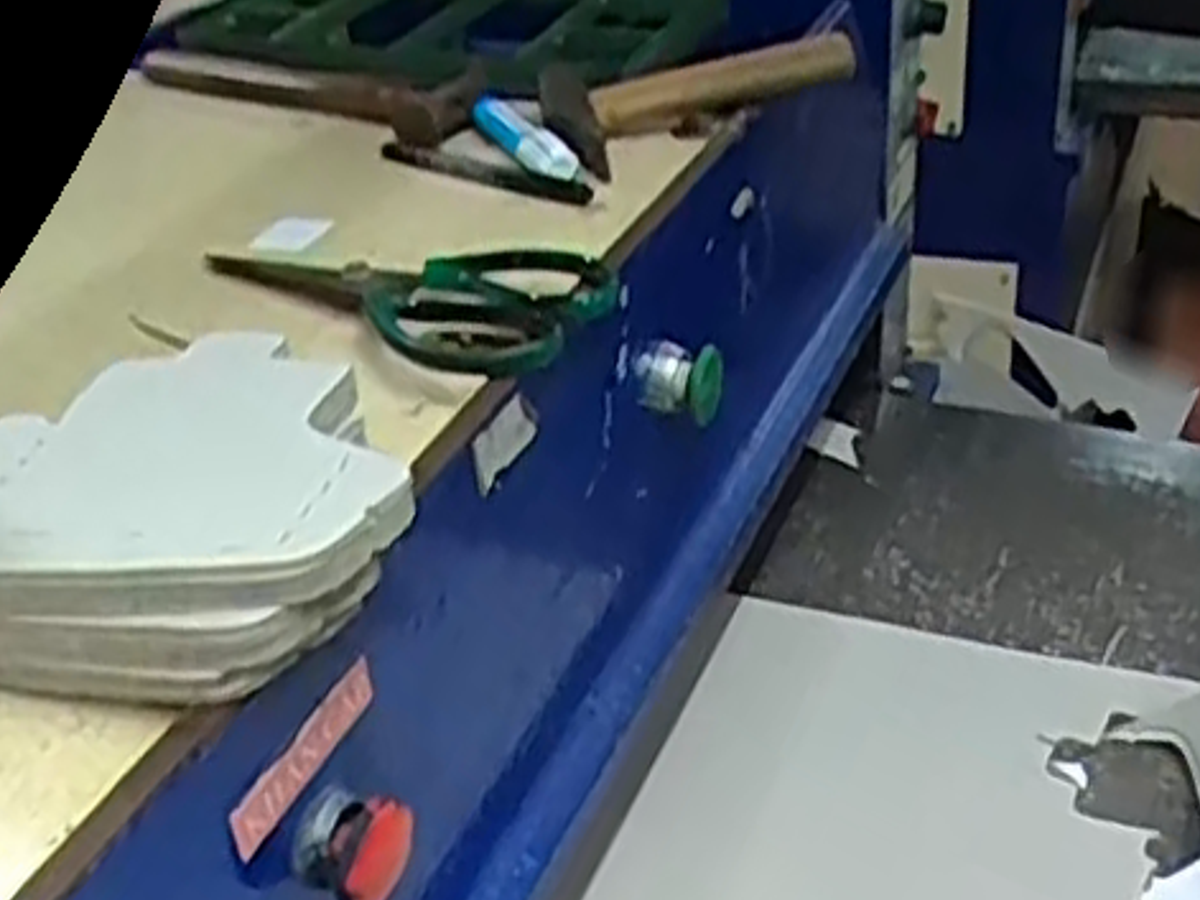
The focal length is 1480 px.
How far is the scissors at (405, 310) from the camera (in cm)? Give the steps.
Edge pixels: (213, 271), (610, 268)
True span across the line of sight: about 16.9 cm
Span in pixels = sqrt((610 - 213)^2 + (271 - 268)^2) = 397 px
Depth = focal length * true span / span in pixels = 1480 * 16.9 / 397 = 63.0 cm
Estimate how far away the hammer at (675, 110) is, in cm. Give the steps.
Edge pixels: (541, 110), (857, 68)
True span across the line of sight: about 17.1 cm
Span in pixels = sqrt((857 - 541)^2 + (110 - 68)^2) = 319 px
Depth = focal length * true span / span in pixels = 1480 * 17.1 / 319 = 79.3 cm
